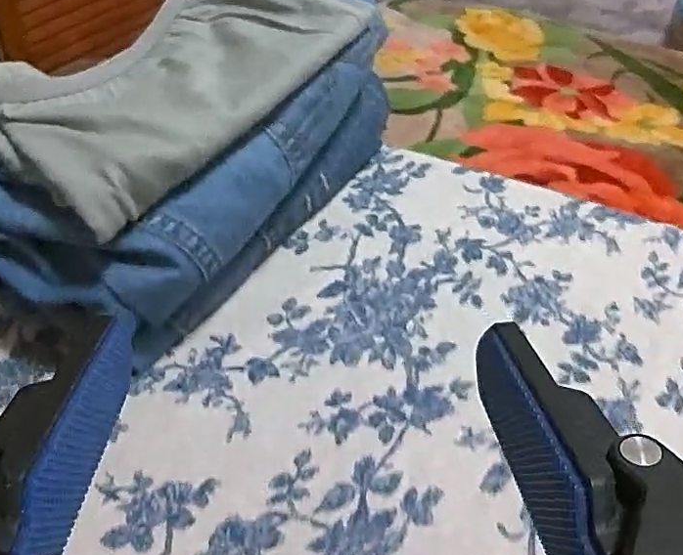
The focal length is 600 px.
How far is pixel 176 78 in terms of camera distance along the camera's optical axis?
1.023 ft

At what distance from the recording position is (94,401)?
9.9cm

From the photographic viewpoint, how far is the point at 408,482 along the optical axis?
246 mm

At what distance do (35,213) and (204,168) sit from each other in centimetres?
8.6

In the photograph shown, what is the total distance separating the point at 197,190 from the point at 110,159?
4.5 centimetres

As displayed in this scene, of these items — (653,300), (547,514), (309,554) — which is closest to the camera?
(547,514)

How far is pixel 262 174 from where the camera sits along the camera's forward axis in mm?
295

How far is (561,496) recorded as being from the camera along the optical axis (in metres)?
0.083

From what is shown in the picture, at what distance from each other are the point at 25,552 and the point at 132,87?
295 millimetres

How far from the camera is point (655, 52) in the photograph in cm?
115.2

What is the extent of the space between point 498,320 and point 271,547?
0.160m

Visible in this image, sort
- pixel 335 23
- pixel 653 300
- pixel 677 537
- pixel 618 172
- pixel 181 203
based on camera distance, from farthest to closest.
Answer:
pixel 618 172 → pixel 335 23 → pixel 653 300 → pixel 181 203 → pixel 677 537

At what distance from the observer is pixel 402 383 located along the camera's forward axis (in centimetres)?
28.3

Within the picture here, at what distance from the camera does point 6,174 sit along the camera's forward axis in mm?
270

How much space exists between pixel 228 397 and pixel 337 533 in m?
0.086

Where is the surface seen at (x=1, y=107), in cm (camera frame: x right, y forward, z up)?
(-17.7, 26.8, 8.2)

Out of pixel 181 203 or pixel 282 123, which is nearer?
pixel 181 203

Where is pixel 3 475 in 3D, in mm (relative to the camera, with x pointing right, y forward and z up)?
(-48, 75, -31)

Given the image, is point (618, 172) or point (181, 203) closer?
point (181, 203)

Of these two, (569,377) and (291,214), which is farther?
(291,214)

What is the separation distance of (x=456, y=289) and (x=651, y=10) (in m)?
1.843

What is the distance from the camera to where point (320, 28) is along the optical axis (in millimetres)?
338

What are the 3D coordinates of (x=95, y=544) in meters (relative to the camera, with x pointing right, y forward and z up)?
(-0.100, 0.223, -0.118)
